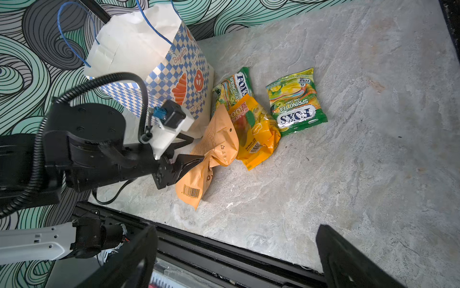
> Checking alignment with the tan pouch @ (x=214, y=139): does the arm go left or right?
left
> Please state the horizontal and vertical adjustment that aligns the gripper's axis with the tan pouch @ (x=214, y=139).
5.2 cm to the left; 9.3 cm down
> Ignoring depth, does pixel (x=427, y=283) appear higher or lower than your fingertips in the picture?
lower
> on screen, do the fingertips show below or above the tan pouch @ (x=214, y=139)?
below
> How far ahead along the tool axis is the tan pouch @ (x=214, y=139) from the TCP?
approximately 30.8 cm
